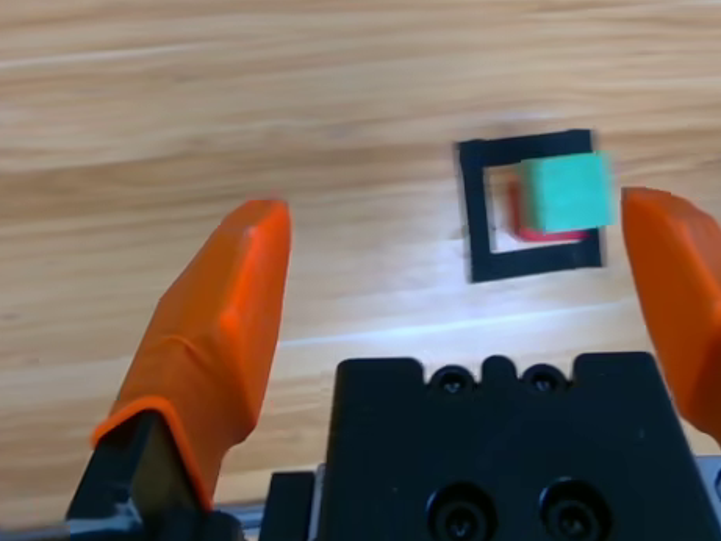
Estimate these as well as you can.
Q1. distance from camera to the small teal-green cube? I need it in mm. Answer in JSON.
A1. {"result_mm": 367}

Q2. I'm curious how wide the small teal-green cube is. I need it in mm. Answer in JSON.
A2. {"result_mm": 50}

